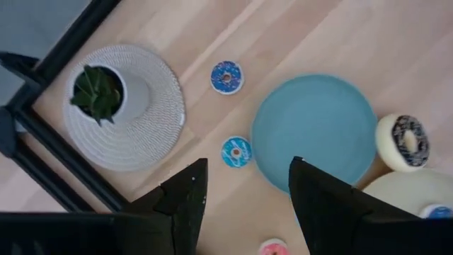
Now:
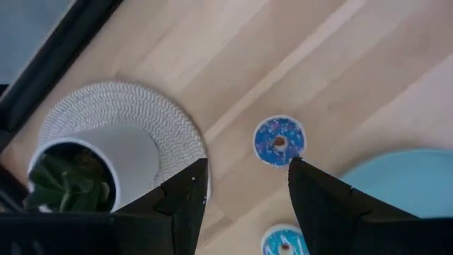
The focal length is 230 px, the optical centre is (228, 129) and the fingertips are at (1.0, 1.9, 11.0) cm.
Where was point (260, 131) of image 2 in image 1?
[214, 69]
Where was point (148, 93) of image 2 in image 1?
[143, 51]
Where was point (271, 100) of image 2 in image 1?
[220, 53]
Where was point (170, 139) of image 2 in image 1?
[157, 82]
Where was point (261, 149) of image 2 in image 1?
[214, 81]
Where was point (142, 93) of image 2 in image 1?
[138, 52]
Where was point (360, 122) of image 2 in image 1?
[278, 62]
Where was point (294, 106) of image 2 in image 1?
[234, 55]
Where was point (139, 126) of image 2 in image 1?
[137, 73]
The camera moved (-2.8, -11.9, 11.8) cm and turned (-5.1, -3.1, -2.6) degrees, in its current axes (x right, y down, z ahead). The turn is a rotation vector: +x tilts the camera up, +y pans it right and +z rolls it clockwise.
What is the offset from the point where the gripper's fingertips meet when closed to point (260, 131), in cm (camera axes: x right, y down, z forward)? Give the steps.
In image 1: (214, 69)
Lens distortion: small
Corrected for the turn = (214, 69) rotated by (5.1, 3.1, 2.6) degrees = (230, 46)
Shift in y = 46 − 131 = -85 px
Pixels from centre = 46 − 129 = -83 px
Depth = (focal length × move down − pixels from centre × move ahead) / shift = (230 × (-11.9) − (-83) × 11.8) / (-85) = (-2737 − (-979.4)) / (-85) = -1757.6 / (-85) = 20.7 cm
Right of the camera = (x − centre x) × depth / focal length = (260 − 228) × 20.7 / 230 = 2.9 cm
Down from the camera = (y − centre y) × depth / focal length = (131 − 129) × 20.7 / 230 = 0.2 cm
Offset = (right, down, depth) − fingertips = (2.9, 0.2, 20.7) − (1.0, 1.9, 11.0) = (1.9, -1.7, 9.7) cm
Is that point where the fingertips would close? no
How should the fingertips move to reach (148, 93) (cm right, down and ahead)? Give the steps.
In image 1: (143, 51)
Lens distortion: small
Corrected for the turn = (143, 51) rotated by (5.1, 3.1, 2.6) degrees = (158, 25)
Shift in y = 25 − 93 = -68 px
Pixels from centre = 25 − 129 = -104 px
Depth = (focal length × move down − pixels from centre × move ahead) / shift = (230 × (-11.9) − (-104) × 11.8) / (-68) = (-2737 − (-1227.2)) / (-68) = -1509.8 / (-68) = 22.2 cm
Right of the camera = (x − centre x) × depth / focal length = (148 − 228) × 22.2 / 230 = -7.7 cm
Down from the camera = (y − centre y) × depth / focal length = (93 − 129) × 22.2 / 230 = -3.5 cm
Offset = (right, down, depth) − fingertips = (-7.7, -3.5, 22.2) − (1.0, 1.9, 11.0) = (-8.7, -5.4, 11.2) cm
Is that point where the fingertips would close? no
